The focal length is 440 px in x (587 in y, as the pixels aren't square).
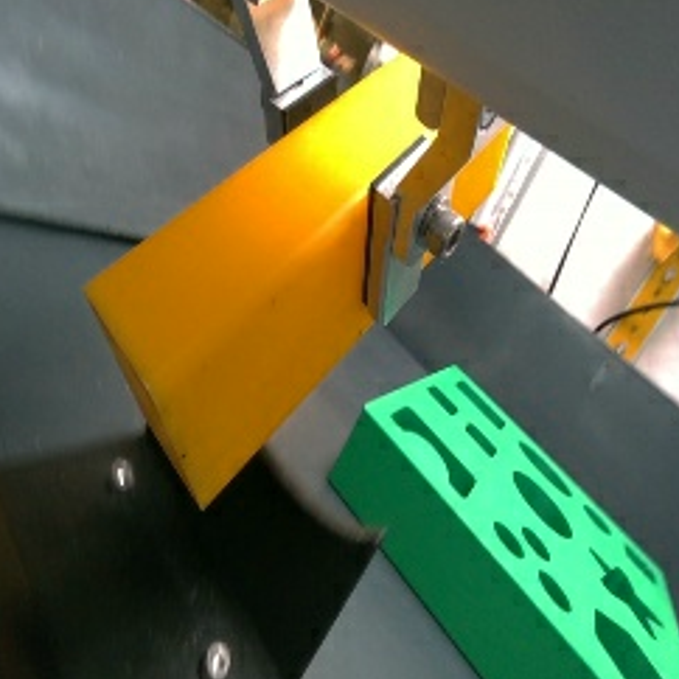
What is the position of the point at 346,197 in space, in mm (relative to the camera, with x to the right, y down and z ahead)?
(2, -26, 109)

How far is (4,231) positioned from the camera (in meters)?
0.28

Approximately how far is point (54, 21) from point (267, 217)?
34.3 centimetres

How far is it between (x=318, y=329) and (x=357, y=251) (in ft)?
0.06

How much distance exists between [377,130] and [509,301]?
475 millimetres

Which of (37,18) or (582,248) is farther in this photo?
(582,248)

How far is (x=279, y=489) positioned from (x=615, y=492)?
1.498 ft

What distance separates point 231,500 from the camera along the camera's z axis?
19.1cm

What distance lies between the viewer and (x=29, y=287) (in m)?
0.26

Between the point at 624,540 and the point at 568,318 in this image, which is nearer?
the point at 624,540

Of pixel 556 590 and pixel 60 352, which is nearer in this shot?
pixel 60 352

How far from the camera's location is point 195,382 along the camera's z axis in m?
0.09

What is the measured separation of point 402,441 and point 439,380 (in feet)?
0.47

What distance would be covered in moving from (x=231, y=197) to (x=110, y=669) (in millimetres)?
127

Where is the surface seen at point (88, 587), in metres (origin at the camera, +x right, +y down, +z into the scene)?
(-0.093, 0.069, 0.158)

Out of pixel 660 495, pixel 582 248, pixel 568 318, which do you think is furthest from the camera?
pixel 582 248

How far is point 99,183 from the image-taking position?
0.34 meters

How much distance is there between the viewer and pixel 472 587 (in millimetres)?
255

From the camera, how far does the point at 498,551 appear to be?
10.05 inches

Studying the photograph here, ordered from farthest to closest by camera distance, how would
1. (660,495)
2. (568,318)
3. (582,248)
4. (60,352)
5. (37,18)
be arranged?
(582,248)
(568,318)
(660,495)
(37,18)
(60,352)

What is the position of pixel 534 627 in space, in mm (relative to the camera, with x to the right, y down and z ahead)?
(106, 117, 240)

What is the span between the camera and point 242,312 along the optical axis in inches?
3.65

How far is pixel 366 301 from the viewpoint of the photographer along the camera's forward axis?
13.7 centimetres
